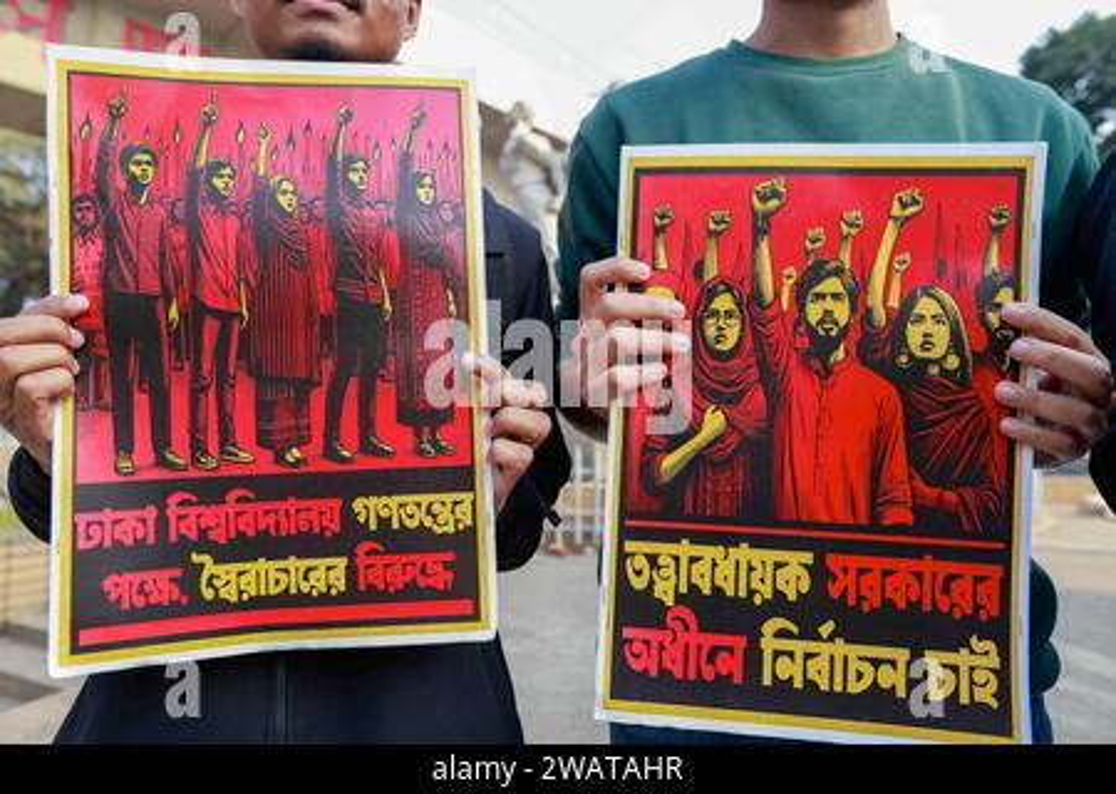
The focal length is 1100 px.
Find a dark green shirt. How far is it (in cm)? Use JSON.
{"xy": [837, 117], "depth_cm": 89.9}
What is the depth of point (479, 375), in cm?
85.0
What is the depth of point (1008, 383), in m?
0.810
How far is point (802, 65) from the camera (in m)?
0.917
